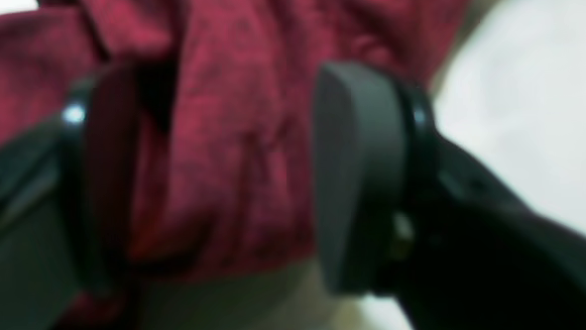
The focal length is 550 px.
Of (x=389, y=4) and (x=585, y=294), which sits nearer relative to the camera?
(x=585, y=294)

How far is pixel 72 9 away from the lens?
12.9 cm

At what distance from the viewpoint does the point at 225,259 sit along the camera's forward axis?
0.405ft

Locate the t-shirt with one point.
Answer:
(262, 16)

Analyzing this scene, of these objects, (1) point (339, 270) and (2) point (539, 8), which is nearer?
(1) point (339, 270)

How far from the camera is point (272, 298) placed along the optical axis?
158mm

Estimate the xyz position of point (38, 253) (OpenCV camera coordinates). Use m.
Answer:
(-0.040, 0.014, 0.083)

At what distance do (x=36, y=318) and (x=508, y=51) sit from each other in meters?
0.168

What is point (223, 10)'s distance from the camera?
0.407 feet

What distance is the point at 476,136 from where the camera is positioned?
18.1 cm

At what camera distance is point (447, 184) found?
3.37 inches

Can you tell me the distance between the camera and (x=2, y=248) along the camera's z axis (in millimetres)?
74

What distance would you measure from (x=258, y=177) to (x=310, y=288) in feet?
0.164

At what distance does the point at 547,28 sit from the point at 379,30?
3.37 inches

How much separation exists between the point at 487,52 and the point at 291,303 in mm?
107

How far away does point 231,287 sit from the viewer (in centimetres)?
15.8

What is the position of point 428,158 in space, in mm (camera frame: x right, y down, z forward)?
(21, -1, 89)
